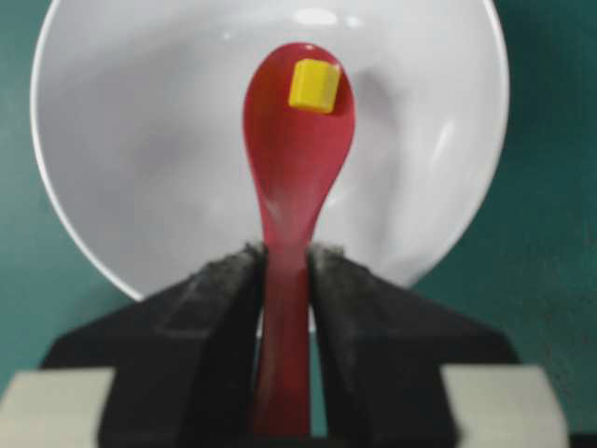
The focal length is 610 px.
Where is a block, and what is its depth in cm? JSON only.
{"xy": [314, 85], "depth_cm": 16.5}
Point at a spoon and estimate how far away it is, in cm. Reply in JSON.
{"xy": [297, 150], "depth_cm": 16.9}
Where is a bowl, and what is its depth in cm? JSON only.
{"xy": [131, 140], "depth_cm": 23.0}
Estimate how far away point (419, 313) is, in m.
0.096
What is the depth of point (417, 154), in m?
0.219
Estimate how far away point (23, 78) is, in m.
0.267
